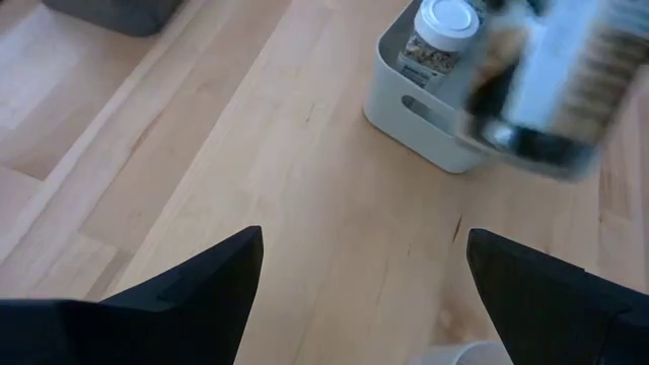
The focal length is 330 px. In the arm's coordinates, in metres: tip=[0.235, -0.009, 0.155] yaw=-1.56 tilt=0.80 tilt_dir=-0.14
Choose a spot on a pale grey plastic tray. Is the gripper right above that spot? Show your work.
Pale grey plastic tray: pixel (420, 123)
Going straight down, the gripper lands at: (308, 298)
Error right in the picture ≈ 0.085 m
Error up in the picture ≈ 0.137 m
Picture right, in the arm's axes = (cos(yaw), sin(yaw)) = (cos(-1.56), sin(-1.56)) = (0.011, -1.000)
Picture up, in the arm's axes = (-sin(yaw), cos(yaw)) = (1.000, 0.011)
Move = error right × picture right + error up × picture up = 0.085 × (0.011, -1.000) + 0.137 × (1.000, 0.011) = (0.138, -0.083) m
New position = tip + move = (0.235, -0.009) + (0.138, -0.083) = (0.373, -0.092) m
Distance to move = √(0.138² + (-0.083)²) = 0.161 m
Lined up (within 0.02 m)? 0.161 ≥ 0.02, so no
